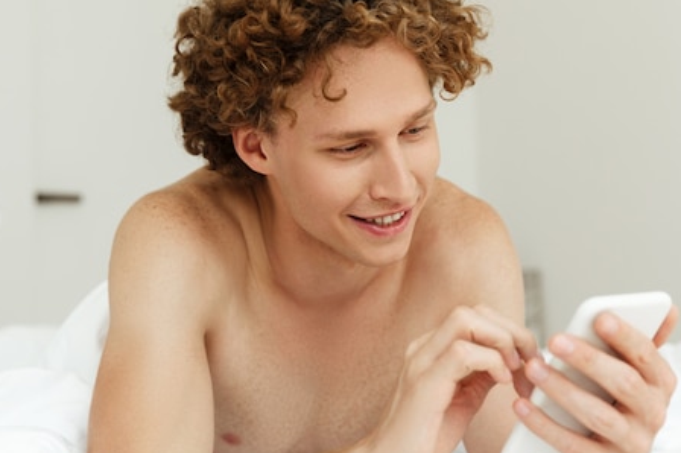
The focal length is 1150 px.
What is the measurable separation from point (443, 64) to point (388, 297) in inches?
14.4

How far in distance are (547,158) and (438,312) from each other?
2.61 metres

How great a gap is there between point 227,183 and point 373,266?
301 mm

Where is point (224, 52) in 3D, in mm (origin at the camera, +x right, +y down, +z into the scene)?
(-156, -234, 1544)

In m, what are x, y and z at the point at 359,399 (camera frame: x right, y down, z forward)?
(0.03, 0.25, 1.66)

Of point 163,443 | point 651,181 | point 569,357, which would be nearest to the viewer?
point 569,357

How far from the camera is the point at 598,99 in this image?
3801mm

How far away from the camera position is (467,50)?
158 centimetres

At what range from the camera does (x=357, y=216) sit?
1465 mm

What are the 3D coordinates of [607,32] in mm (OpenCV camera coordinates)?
(862, -627, 3742)

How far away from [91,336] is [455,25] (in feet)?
2.63

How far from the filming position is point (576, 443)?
106cm

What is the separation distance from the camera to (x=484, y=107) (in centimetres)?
461

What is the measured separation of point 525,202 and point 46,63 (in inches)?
70.6

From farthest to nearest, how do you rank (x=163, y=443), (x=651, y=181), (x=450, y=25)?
(x=651, y=181) → (x=450, y=25) → (x=163, y=443)

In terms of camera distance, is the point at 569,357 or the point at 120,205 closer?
the point at 569,357

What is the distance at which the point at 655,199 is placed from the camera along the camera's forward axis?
3.52 m

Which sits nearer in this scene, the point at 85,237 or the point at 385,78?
the point at 385,78

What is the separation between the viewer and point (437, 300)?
5.29ft

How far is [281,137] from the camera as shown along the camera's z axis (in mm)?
1521

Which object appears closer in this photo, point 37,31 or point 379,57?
point 379,57

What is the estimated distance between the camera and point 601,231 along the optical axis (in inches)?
150

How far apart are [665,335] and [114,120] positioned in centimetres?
315
